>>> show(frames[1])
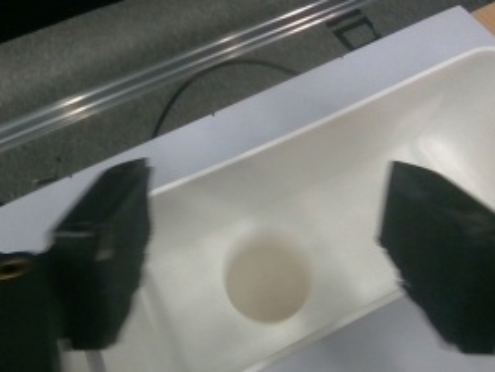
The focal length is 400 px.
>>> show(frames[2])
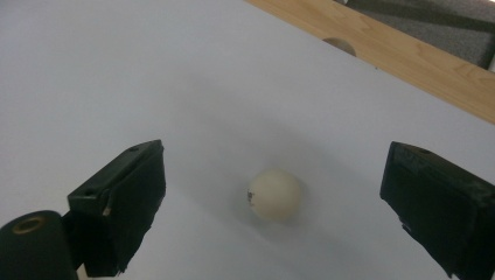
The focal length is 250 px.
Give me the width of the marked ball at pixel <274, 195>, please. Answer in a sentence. The real-world width of the marked ball at pixel <274, 195> is close to 4.1 cm.
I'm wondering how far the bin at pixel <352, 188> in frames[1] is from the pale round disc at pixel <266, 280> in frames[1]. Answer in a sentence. distance from the pale round disc at pixel <266, 280> in frames[1] to the bin at pixel <352, 188> in frames[1] is roughly 9.1 cm
